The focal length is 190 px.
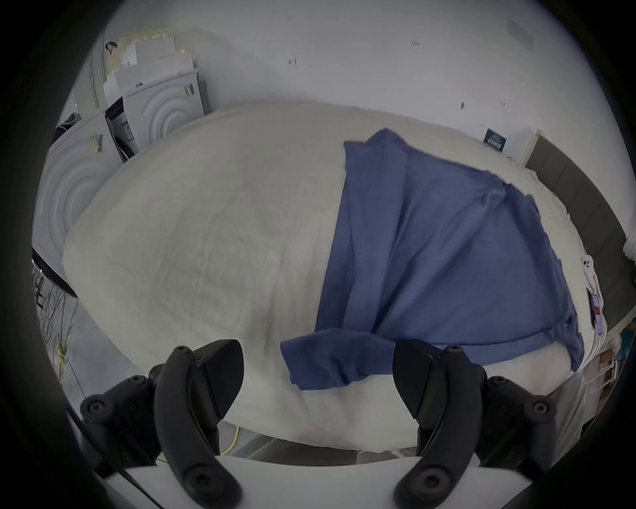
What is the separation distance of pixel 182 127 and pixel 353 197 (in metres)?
0.943

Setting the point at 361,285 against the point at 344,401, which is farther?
the point at 361,285

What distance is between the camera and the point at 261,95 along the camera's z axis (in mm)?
851

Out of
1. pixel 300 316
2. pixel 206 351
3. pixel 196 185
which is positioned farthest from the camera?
pixel 196 185

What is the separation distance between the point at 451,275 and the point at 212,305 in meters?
0.276

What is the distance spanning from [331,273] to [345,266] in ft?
0.061

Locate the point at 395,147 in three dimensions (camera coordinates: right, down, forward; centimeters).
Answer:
(15.8, -22.0, 32.4)

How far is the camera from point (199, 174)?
314mm

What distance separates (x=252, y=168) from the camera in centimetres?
31.4

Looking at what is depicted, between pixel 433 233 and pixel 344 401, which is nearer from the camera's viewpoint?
pixel 344 401

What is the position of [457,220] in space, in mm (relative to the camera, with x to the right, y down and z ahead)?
(230, -56, 252)

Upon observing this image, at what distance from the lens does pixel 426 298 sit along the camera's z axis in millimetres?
178

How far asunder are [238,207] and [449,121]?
123.2 cm

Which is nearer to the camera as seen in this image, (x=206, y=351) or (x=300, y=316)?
(x=206, y=351)

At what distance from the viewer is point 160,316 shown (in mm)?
155

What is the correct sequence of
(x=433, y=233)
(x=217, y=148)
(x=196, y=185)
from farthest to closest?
1. (x=217, y=148)
2. (x=196, y=185)
3. (x=433, y=233)

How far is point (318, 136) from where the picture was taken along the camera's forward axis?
40.8 centimetres

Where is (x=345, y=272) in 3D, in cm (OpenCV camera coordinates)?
(2.9, 1.8, 19.6)

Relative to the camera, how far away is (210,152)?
0.375 m

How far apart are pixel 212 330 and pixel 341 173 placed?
0.977 feet

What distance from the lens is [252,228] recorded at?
22.9 cm

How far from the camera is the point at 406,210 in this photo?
25.4cm

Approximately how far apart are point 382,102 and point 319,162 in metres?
0.889
